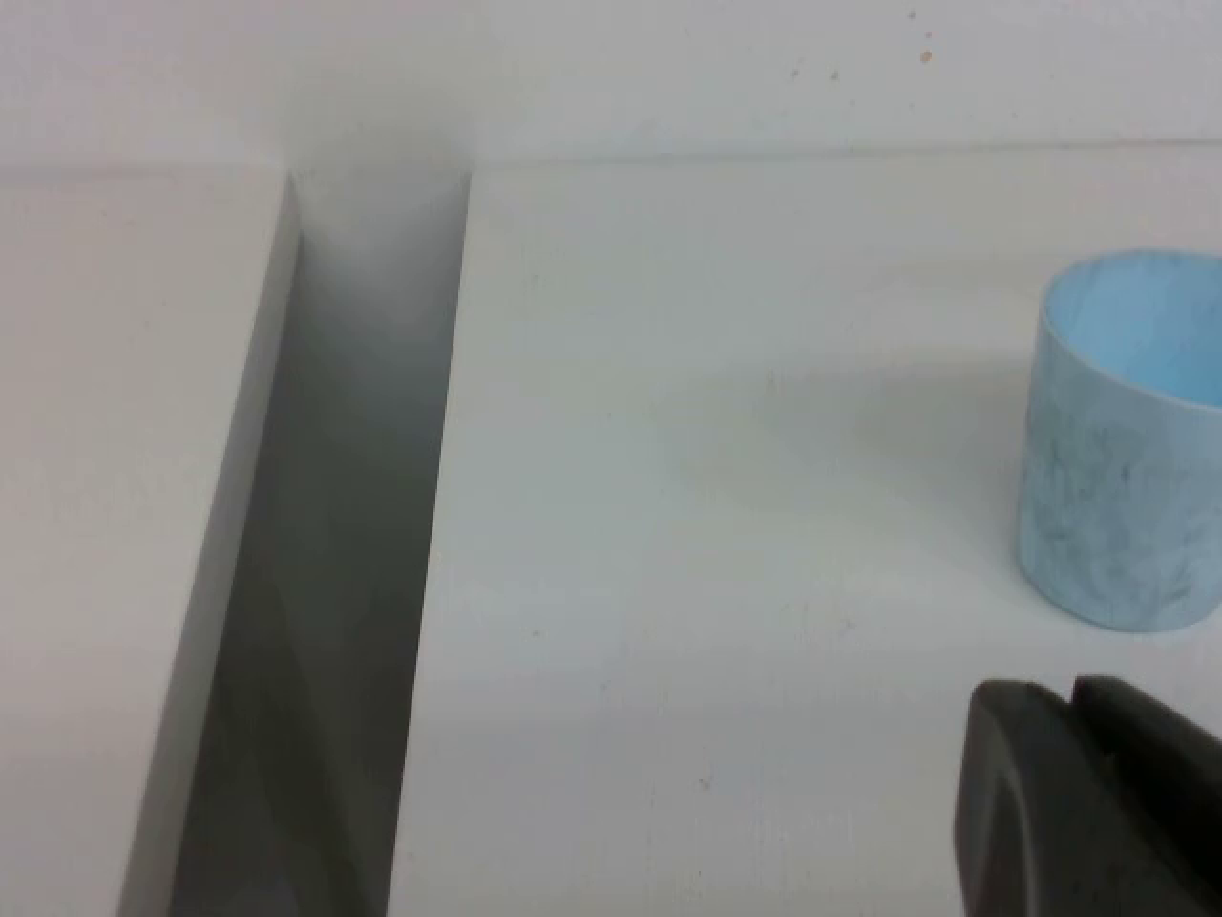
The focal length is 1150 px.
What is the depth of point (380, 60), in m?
0.553
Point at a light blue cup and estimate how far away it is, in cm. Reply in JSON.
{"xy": [1131, 446], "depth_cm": 29.7}
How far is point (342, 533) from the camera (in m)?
0.751
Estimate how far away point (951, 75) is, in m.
0.569
